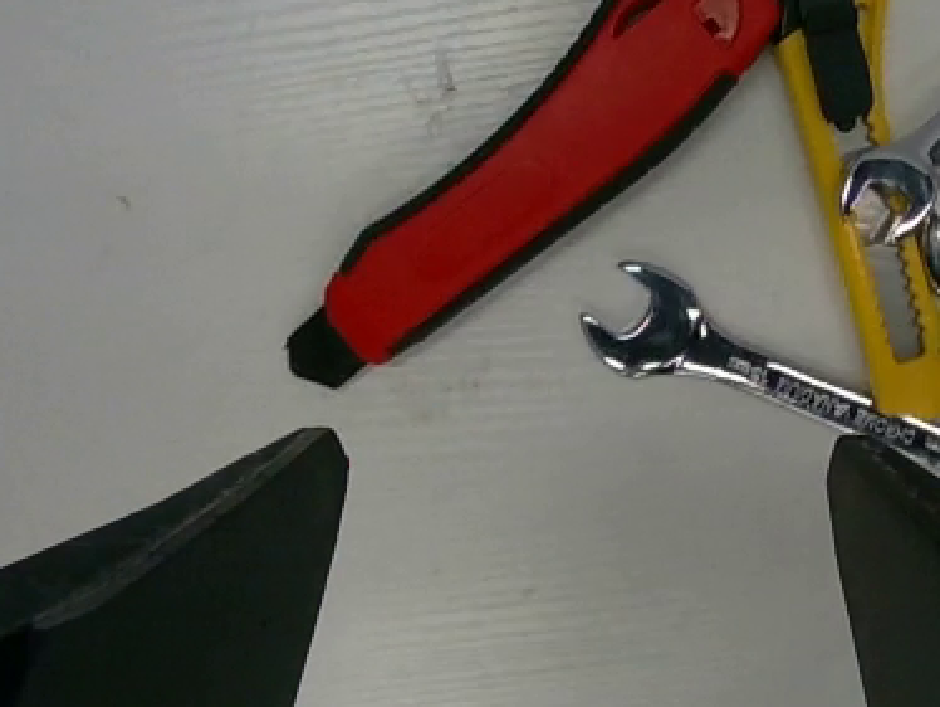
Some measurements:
Operator: Relative to the yellow cutter at (x=833, y=1), is steering to the right a move toward or away from it?
Robot: Toward
Operator: If you read the photo like a line of English text, does the yellow cutter at (x=833, y=1) come after or before the middle?
Robot: After
Operator: Which side of the red-handled cutter at (x=674, y=31) do I nudge, left or right, so it ends up farther from the middle of the image?
Robot: Left
